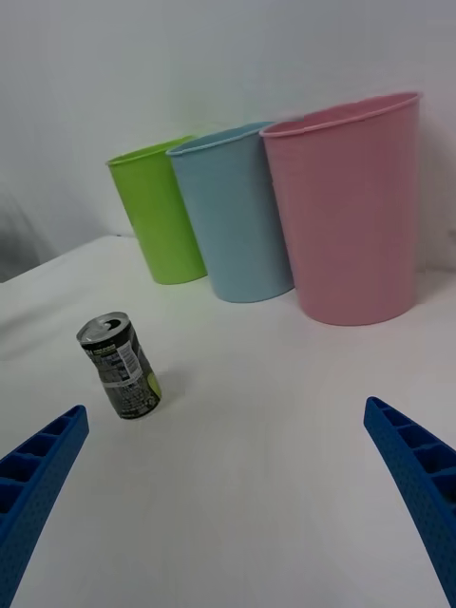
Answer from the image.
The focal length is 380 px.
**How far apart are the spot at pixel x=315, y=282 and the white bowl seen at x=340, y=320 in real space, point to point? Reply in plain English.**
I can't find the white bowl in this picture.

